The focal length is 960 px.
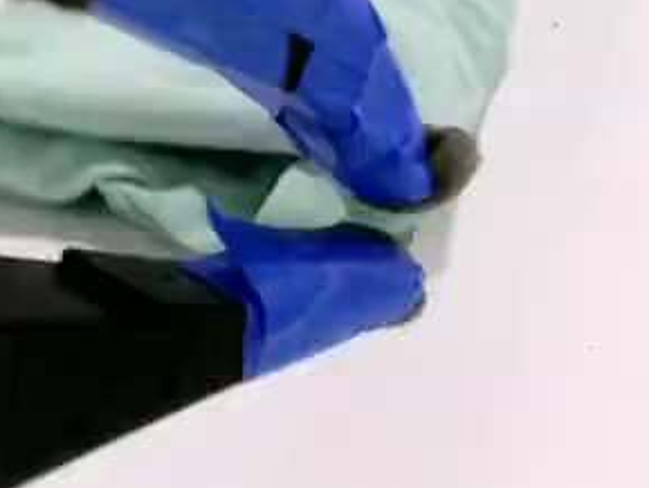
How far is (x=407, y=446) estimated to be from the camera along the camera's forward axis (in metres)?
0.153

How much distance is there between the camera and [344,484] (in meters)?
0.149

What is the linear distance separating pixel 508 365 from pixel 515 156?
0.246 feet

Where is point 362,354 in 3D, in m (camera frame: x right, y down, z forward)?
(0.007, 0.022, 0.173)

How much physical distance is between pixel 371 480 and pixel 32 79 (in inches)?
4.85

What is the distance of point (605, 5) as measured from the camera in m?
0.284

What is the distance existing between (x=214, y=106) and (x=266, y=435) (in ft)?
0.268

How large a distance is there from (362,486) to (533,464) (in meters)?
0.026

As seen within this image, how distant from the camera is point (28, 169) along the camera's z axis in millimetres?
225

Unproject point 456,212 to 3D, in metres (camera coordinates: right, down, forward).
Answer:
(0.028, -0.008, 0.206)

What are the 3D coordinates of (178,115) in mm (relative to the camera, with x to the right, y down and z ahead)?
(-29, -29, 210)

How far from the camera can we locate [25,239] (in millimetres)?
220

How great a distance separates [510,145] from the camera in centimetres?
22.6

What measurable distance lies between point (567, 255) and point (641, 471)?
6.0 centimetres

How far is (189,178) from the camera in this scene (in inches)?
8.56

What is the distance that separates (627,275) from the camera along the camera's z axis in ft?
0.586

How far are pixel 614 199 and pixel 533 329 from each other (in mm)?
48

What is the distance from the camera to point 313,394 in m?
0.167
